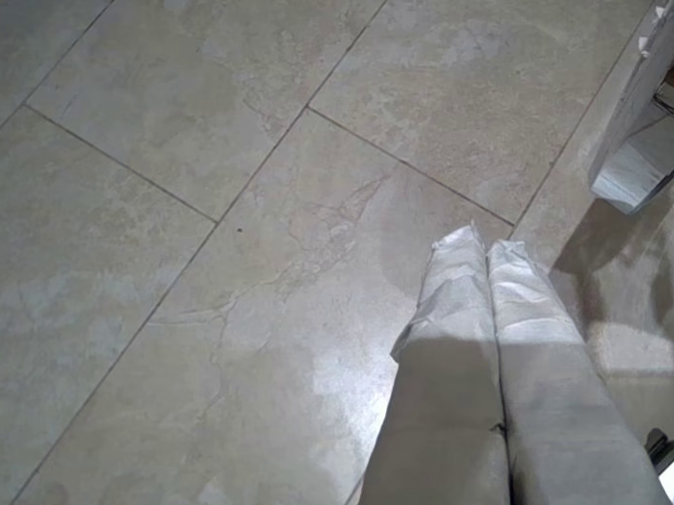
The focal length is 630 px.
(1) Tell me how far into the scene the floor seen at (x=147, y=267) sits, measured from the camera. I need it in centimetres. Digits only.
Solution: 84.1
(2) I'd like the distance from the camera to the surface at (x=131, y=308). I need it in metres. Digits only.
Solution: 0.826
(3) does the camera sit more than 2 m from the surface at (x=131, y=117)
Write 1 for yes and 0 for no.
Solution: 0
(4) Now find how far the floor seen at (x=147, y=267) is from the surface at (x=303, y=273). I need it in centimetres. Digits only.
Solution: 19.9
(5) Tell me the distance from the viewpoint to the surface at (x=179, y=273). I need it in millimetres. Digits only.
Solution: 835
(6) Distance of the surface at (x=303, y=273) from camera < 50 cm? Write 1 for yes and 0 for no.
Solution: 0
